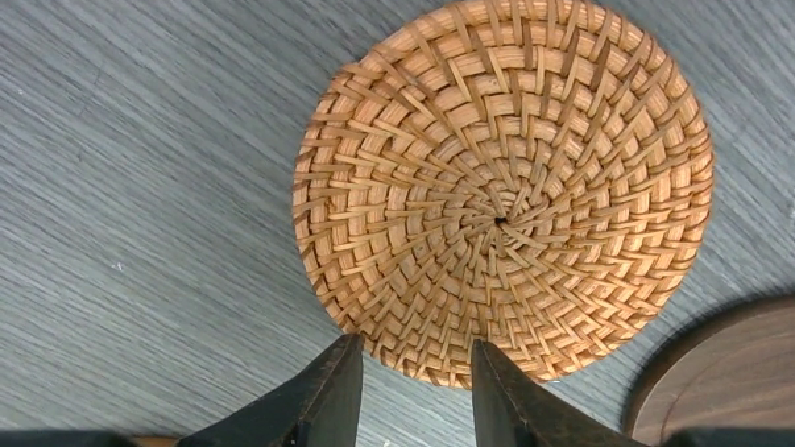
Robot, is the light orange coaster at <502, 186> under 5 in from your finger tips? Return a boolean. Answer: true
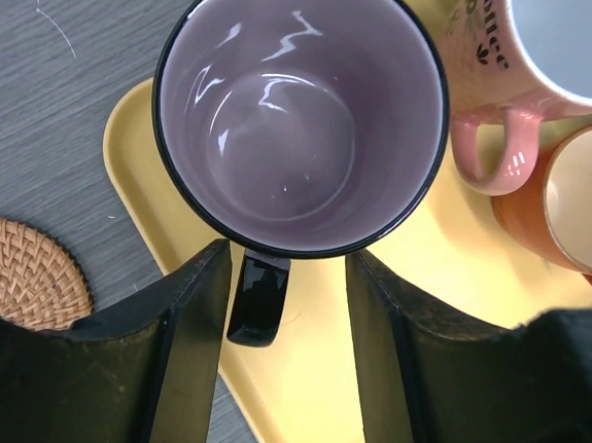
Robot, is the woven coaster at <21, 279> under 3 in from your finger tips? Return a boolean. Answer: false
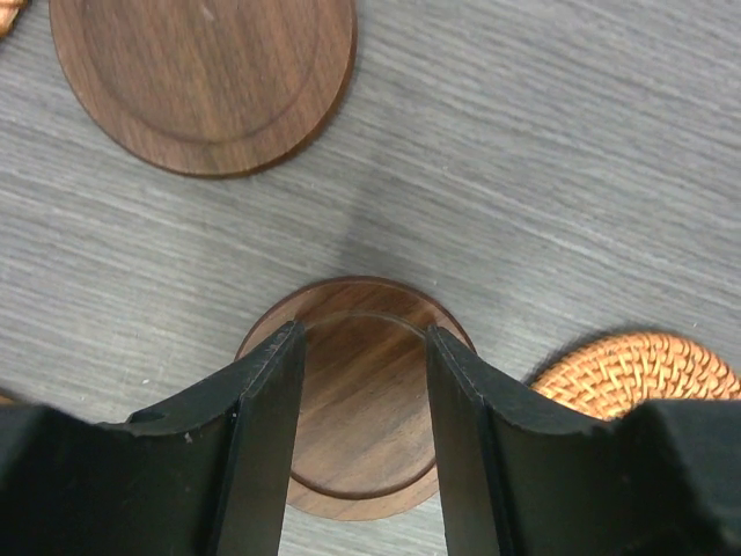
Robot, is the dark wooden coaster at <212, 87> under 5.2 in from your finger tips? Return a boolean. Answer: true
